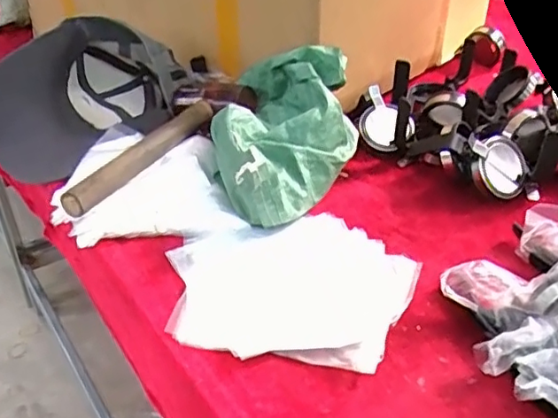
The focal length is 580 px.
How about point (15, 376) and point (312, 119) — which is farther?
point (15, 376)

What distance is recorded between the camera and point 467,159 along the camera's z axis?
65.1cm

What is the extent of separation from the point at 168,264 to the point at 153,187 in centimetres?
9.4

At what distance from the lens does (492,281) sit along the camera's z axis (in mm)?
488

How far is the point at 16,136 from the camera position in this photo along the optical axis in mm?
925

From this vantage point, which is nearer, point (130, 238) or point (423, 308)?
point (423, 308)

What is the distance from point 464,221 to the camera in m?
0.627

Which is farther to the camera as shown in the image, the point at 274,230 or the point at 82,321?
the point at 82,321

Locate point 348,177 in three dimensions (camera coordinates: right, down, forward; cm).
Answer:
(8.6, -3.9, 71.3)

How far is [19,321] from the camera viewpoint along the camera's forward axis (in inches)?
61.50

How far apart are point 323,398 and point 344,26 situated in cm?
49.6

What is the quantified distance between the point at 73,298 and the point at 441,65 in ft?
3.873

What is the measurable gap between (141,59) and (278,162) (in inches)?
12.24

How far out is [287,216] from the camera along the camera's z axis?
59.4 centimetres

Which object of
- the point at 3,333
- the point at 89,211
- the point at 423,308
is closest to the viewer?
the point at 423,308

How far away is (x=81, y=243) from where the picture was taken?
58.9 centimetres

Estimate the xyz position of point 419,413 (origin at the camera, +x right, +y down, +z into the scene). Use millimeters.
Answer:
(102, 149, 421)

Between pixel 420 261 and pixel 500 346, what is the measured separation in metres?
0.148

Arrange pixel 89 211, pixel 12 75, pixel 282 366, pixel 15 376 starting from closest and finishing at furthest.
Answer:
1. pixel 282 366
2. pixel 89 211
3. pixel 12 75
4. pixel 15 376

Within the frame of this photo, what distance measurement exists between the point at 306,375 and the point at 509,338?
0.155 metres

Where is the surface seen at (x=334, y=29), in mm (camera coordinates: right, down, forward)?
(70, -227, 732)

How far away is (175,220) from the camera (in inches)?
23.64

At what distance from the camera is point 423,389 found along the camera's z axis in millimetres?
441
